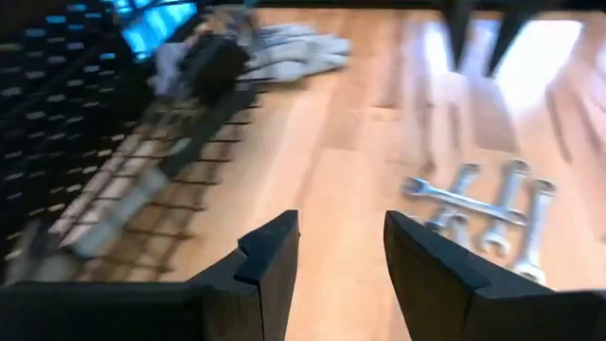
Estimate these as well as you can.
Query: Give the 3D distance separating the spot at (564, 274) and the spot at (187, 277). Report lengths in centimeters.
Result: 32.8
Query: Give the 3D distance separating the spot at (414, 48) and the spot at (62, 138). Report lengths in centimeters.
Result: 48.9
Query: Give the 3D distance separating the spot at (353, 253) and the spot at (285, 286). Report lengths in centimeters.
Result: 20.9
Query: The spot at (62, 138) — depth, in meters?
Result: 0.301
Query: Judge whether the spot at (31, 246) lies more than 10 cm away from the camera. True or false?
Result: True.
